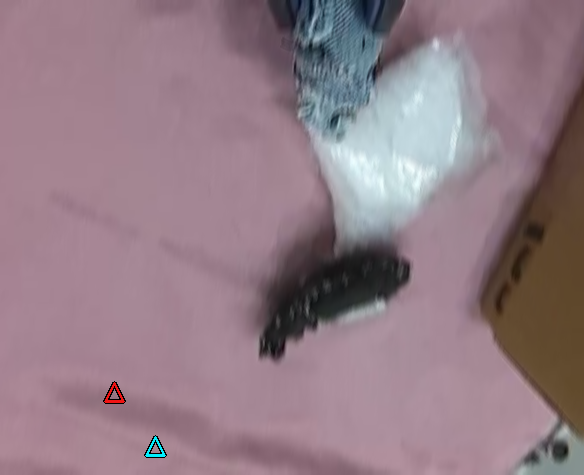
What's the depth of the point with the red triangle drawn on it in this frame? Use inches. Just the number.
9.9

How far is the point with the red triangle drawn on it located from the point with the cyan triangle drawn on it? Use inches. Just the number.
1.6

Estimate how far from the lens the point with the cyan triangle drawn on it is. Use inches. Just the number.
10.9

